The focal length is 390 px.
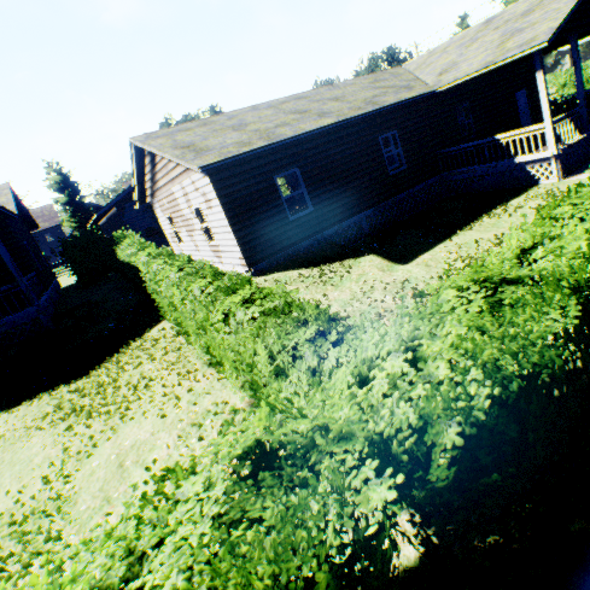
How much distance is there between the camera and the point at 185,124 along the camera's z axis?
16042 millimetres

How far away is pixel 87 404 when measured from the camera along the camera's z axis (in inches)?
361

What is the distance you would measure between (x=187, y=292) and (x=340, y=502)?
7573 millimetres

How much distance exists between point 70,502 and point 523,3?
70.7 ft

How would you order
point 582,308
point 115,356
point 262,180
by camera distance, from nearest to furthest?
1. point 582,308
2. point 115,356
3. point 262,180

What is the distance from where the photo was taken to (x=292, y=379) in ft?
15.5

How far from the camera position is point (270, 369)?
5.39 meters

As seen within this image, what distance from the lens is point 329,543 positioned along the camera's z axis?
215 centimetres

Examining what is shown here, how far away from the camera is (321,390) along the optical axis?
4.26 meters

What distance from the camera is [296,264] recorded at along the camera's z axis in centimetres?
1293

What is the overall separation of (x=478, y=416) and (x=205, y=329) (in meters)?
6.28

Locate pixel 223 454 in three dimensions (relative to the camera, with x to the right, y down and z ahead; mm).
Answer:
(-461, 1049, 2683)

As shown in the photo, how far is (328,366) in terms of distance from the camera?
4.56m

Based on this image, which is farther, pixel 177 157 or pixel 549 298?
pixel 177 157

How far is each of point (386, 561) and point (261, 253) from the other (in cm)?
1118

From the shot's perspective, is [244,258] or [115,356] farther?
[244,258]

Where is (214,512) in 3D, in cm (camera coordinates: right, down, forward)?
(-46, 125, 237)

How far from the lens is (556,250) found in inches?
152

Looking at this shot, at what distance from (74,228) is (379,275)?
160ft

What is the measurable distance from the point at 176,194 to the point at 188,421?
10.9 metres

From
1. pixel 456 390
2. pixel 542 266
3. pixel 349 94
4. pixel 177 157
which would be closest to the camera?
pixel 456 390

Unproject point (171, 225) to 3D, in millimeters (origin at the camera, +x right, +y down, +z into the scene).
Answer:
(-5948, -3469, 19286)
